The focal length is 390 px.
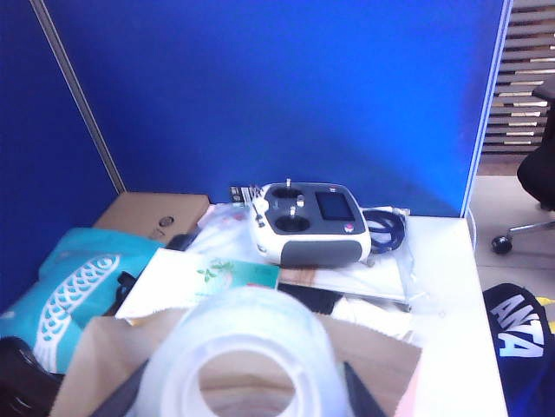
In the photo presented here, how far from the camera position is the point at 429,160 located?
56.4cm

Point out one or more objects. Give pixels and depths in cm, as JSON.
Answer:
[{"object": "tape", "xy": [254, 348], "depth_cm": 8.9}, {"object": "blue partition", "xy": [277, 87], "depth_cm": 54.6}, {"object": "grey remote controller", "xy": [310, 224], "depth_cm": 50.8}]

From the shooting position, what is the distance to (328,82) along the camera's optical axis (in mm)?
526

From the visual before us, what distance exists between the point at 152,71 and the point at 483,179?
170.0cm

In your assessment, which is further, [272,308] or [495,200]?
[495,200]

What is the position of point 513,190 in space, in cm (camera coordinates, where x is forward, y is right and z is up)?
(176.7, 102.1, 8.4)

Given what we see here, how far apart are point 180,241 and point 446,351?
0.37 m

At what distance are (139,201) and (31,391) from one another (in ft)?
1.23

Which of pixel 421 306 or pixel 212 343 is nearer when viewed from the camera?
pixel 212 343

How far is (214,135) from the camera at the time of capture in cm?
61.9

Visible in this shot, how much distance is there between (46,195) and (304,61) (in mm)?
413

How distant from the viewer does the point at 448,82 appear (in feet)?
1.61

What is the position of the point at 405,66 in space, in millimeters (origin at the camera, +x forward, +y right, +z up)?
(491, 150, 178)

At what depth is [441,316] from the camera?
0.48m

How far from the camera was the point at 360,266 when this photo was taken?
0.52 m

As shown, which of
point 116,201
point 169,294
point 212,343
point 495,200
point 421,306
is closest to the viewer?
point 212,343

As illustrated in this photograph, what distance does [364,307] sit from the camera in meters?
0.46

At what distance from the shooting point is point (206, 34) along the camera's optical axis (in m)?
0.52
